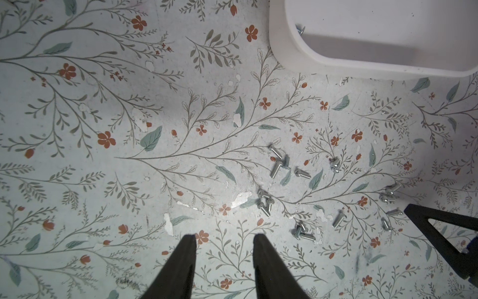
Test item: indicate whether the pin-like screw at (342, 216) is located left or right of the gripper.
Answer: I'd say right.
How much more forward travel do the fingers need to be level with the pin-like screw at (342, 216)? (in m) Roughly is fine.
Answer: About 0.11 m, forward only.
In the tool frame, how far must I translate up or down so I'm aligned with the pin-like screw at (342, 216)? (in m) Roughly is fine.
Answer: Move the gripper 0.10 m down.
